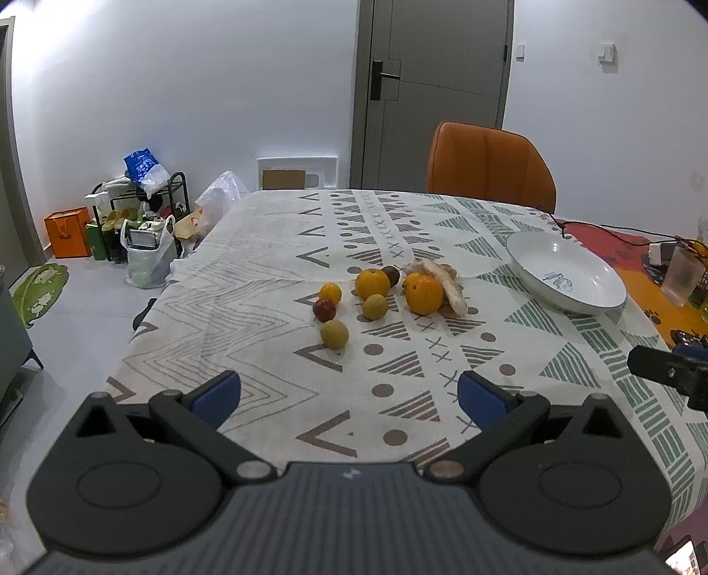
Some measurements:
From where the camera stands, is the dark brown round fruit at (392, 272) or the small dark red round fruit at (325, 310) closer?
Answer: the small dark red round fruit
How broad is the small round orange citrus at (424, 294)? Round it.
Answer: about 4cm
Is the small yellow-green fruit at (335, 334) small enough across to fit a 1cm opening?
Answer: no
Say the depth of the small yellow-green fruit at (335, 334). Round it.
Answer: about 30cm
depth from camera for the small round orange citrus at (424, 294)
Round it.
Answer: about 34cm
